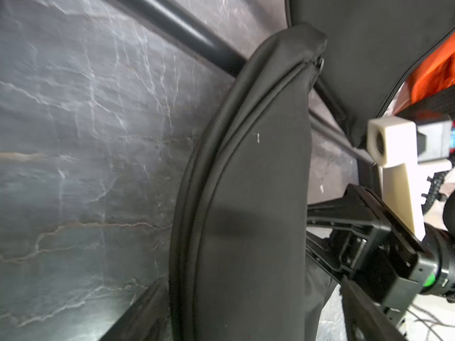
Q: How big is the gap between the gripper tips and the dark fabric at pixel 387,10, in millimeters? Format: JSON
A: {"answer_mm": 245}
